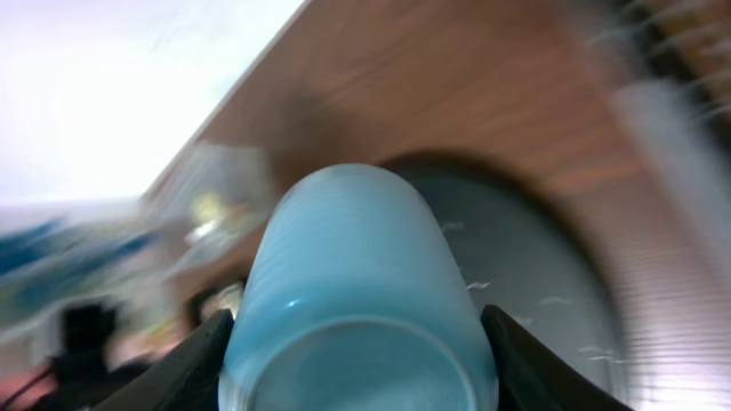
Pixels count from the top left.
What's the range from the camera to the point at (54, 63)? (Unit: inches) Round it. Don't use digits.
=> Nineteen inches
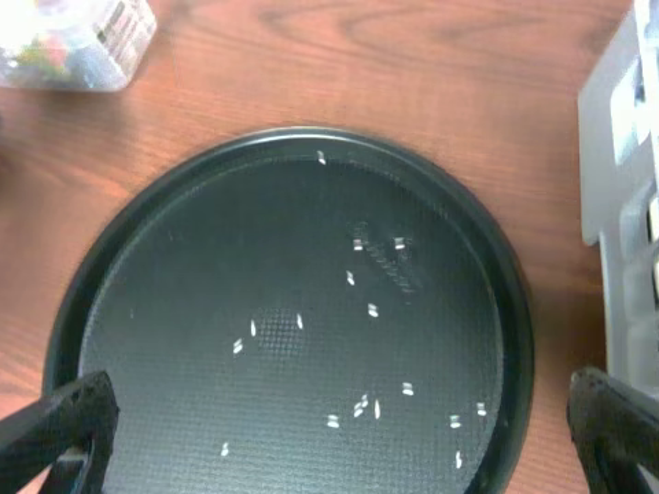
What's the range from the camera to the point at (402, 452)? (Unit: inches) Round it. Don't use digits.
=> Twelve inches
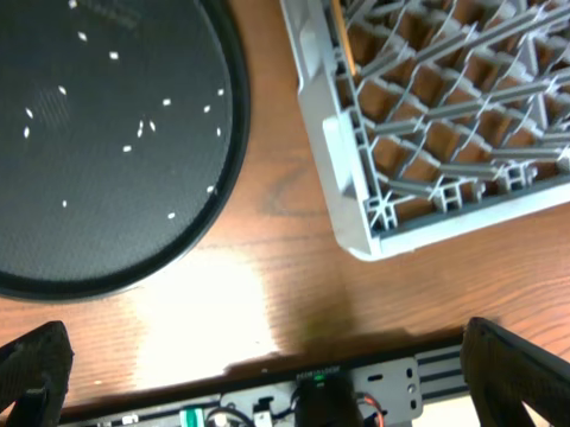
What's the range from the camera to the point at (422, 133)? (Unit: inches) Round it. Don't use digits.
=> Fifteen inches
